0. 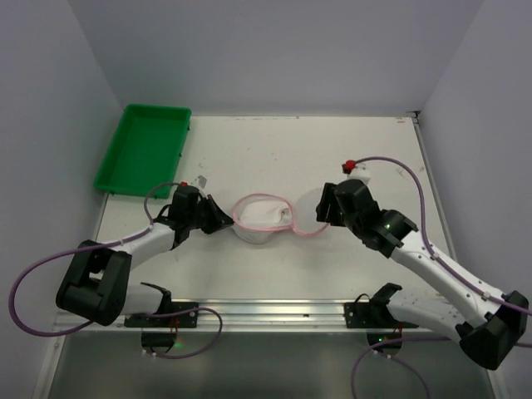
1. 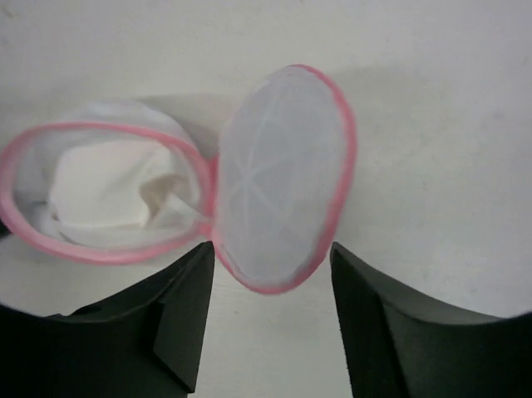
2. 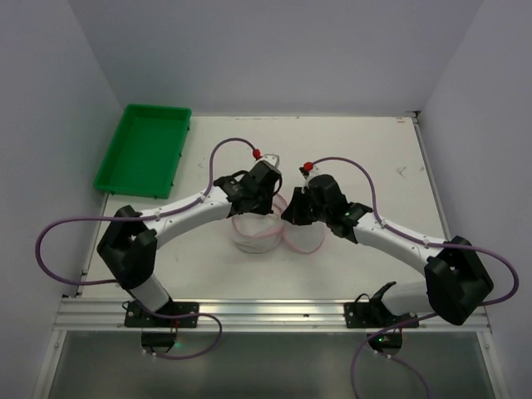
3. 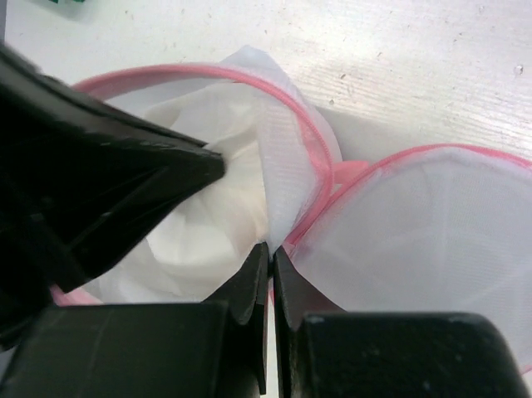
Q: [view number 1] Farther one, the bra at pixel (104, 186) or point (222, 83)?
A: Between the bra at pixel (104, 186) and point (222, 83), the one lying at greater depth is point (222, 83).
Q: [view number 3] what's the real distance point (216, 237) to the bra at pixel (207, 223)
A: The 3D distance between point (216, 237) and the bra at pixel (207, 223) comes to 1.0 cm.
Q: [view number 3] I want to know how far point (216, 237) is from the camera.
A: The range from the camera to point (216, 237) is 17.9 cm.
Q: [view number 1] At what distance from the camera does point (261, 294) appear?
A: Point (261, 294) is at a depth of 32.6 cm.
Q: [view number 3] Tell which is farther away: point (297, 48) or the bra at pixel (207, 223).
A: Looking at point (297, 48) and the bra at pixel (207, 223), the one further back is point (297, 48).
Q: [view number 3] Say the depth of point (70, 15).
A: Relative to the camera, point (70, 15) sits at a depth of 39.3 cm.
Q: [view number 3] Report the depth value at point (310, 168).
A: The estimated depth of point (310, 168) from the camera is 14.4 cm.
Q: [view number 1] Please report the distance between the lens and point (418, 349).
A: The camera is separated from point (418, 349) by 6.3 cm.
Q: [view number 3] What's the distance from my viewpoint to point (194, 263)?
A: Point (194, 263) is at a depth of 18.3 cm.
